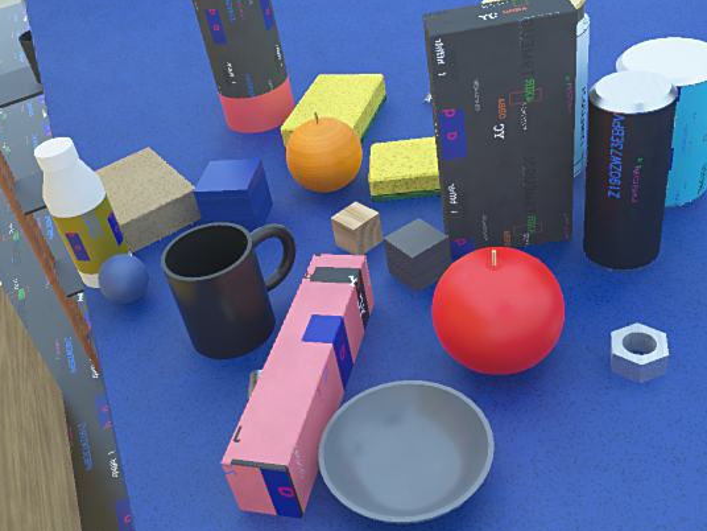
Q: which is deeper the bowl at [406, 451] or the bottle at [79, 209]
A: the bottle
Q: Find the distance between the block at [234, 193] and the camera.
A: 65.7 cm
Q: Between the point at [166, 86] and the point at [414, 505], which is nearer the lens?
A: the point at [414, 505]
